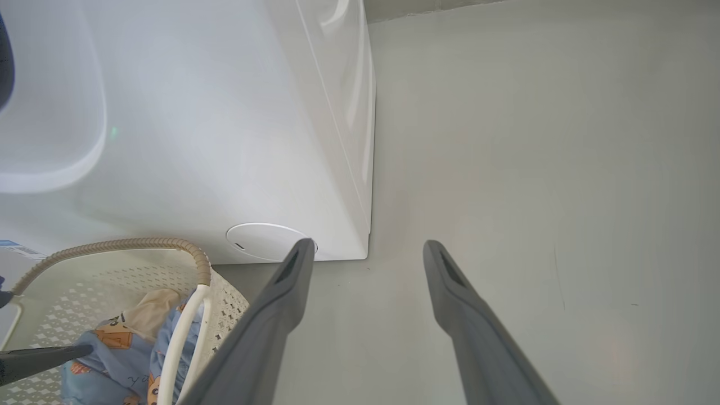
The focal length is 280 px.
* **the surface at <71, 314> z-depth:** 35 cm
* **the surface at <628, 296> z-depth:** 29 cm
* **the surface at <557, 134> z-depth:** 44 cm
* **the surface at <95, 202> z-depth:** 28 cm
* **the surface at <443, 134> z-depth:** 49 cm
* **the surface at <590, 349> z-depth:** 27 cm
* **depth at the surface at <180, 301>:** 40 cm
